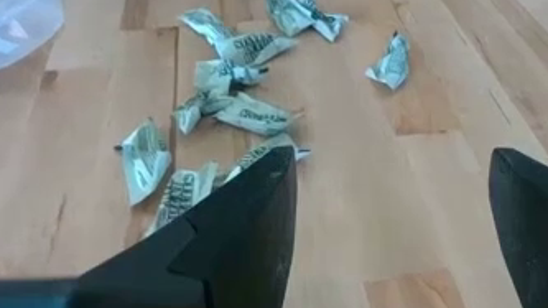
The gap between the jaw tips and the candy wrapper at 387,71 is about 10.3 inches.
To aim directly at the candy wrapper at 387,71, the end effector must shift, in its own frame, down.
